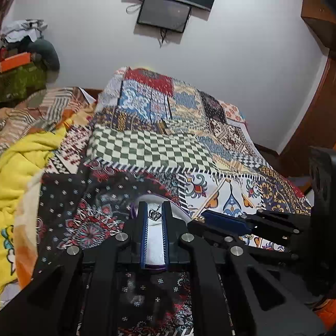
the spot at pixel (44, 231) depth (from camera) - 16 centimeters
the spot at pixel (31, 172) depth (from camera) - 25 centimeters
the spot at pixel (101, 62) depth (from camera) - 112 centimeters
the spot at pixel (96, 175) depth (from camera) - 22 centimeters
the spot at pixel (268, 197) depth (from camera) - 32 centimeters
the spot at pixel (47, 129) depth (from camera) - 53 centimeters
